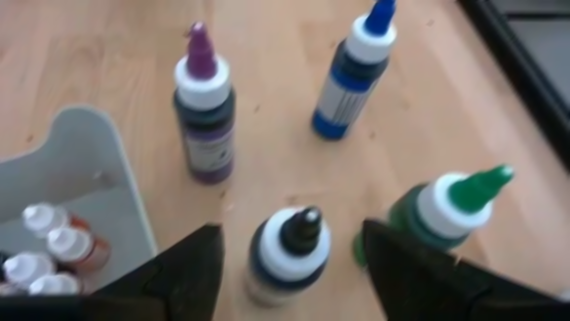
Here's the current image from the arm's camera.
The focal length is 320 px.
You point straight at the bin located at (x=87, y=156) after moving 0.116m left and 0.001m up.
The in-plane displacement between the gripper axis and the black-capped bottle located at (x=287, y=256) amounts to 0.002m left and 0.015m down.
